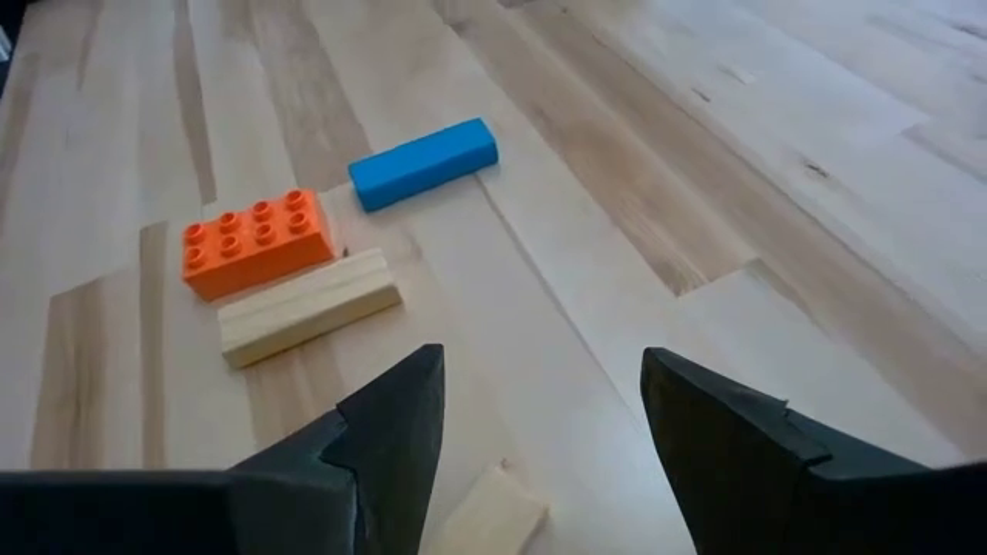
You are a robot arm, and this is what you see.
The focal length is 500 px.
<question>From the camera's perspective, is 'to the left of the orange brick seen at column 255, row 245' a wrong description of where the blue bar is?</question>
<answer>yes</answer>
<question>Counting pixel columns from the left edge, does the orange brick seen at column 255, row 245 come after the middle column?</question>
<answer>no</answer>
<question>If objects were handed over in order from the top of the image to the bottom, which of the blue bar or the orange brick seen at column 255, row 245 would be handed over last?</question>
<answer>the orange brick</answer>
